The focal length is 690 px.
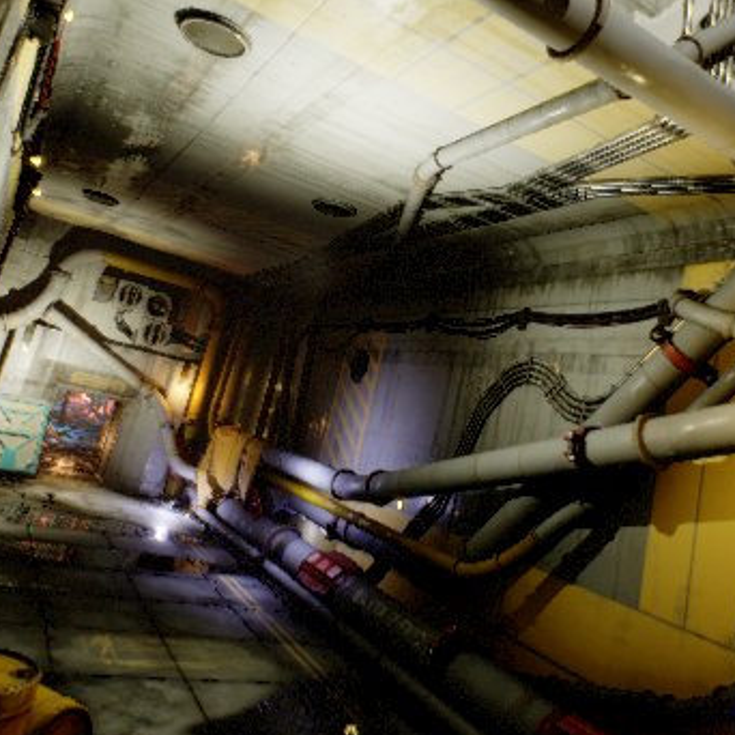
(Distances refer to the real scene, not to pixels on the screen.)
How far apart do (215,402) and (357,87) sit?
49.1 ft

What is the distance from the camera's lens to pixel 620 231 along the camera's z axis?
1016 centimetres

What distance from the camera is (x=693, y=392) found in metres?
8.74

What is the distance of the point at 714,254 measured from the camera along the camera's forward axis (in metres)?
8.83

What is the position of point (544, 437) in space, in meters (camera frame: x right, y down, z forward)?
(2.80, 1.01, 10.94)

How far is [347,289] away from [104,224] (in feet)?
24.5

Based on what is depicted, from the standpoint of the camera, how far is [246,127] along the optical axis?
984cm

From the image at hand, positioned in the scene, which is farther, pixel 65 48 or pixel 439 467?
pixel 439 467

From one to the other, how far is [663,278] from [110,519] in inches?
533

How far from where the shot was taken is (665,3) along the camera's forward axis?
6.14 meters

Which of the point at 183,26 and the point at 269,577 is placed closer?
the point at 183,26

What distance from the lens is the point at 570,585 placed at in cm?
990

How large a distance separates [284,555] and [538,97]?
36.4 ft

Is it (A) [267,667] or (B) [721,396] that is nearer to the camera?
(B) [721,396]

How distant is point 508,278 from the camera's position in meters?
12.7

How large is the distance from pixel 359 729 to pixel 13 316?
1532cm

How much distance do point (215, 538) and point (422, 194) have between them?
1076 cm

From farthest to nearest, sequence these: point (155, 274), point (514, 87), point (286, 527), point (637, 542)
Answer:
point (155, 274)
point (286, 527)
point (637, 542)
point (514, 87)

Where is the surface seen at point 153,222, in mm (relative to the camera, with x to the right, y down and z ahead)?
(-5499, -3850, 17637)

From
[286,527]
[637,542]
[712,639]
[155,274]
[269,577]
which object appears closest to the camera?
[712,639]

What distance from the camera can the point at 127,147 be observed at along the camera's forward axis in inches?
475

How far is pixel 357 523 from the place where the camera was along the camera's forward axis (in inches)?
520

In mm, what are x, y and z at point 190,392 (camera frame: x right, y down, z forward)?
(-5450, 583, 21895)
